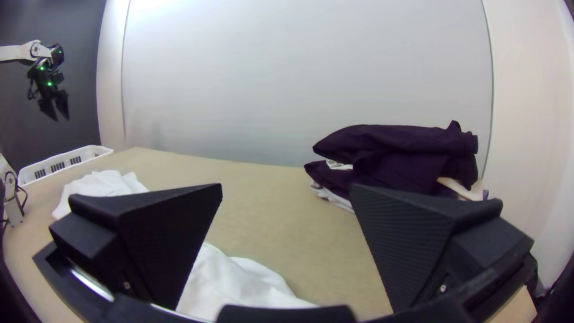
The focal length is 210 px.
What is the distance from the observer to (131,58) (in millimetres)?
896

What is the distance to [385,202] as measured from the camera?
0.232 ft

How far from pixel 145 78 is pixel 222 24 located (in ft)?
1.80

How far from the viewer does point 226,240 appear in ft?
0.90

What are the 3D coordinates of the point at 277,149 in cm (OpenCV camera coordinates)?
(-3.4, 4.5, 73.0)

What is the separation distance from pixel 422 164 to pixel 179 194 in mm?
299

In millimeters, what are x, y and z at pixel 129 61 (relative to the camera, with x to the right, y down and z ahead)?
(-956, -455, 908)

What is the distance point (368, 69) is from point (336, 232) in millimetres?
502

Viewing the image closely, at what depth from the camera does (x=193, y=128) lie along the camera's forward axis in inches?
32.51

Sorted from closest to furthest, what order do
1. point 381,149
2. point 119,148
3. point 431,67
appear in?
point 381,149 → point 431,67 → point 119,148

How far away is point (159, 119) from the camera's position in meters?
0.89

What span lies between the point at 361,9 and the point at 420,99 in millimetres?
350

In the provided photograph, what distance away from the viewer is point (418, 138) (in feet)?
0.89

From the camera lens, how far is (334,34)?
594mm

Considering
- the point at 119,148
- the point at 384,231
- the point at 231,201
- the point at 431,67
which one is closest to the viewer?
the point at 384,231

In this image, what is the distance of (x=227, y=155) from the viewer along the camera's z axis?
80.0cm

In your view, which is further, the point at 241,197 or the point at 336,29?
the point at 336,29

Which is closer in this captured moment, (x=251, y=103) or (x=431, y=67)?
(x=431, y=67)

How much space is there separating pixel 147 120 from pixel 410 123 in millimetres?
1199

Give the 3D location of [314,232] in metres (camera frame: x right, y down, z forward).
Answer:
(0.042, 0.149, 0.295)

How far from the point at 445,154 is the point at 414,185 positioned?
6.8 cm

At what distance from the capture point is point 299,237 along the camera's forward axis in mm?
285

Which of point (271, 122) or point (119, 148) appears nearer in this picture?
point (271, 122)
